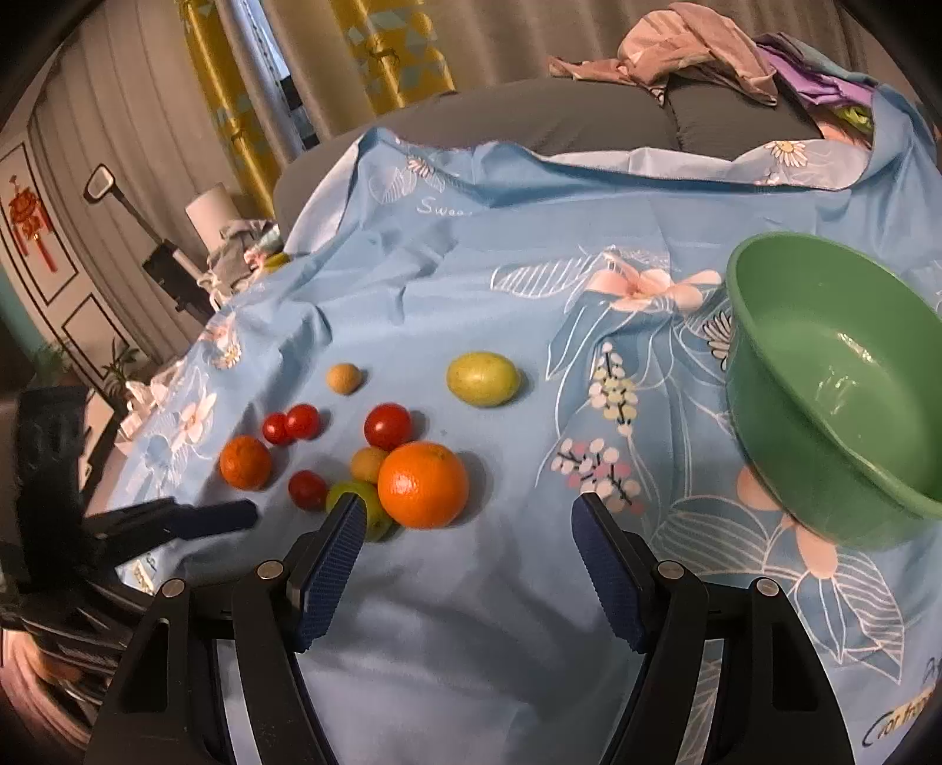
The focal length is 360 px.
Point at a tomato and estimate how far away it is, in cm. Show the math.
Position in the image: (387, 428)
Opposite edges: (366, 439), (409, 413)
Span in the image = √((409 − 366)² + (439 − 413)²) = 50 px
Physical span ≈ 3.1 cm
Depth = focal length × physical span ÷ span in the image = 360 × 3.1 ÷ 50 = 22.3 cm
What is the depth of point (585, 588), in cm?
13.0
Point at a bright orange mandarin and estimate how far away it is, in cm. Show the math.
Position in the image: (423, 482)
Opposite edges: (377, 484), (468, 484)
Span in the image = 468 − 377 = 91 px
Physical span ≈ 4.4 cm
Depth = focal length × physical span ÷ span in the image = 360 × 4.4 ÷ 91 = 17.4 cm
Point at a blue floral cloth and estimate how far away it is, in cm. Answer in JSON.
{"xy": [469, 644], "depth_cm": 12.3}
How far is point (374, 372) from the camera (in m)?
0.293
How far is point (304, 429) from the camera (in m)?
0.253
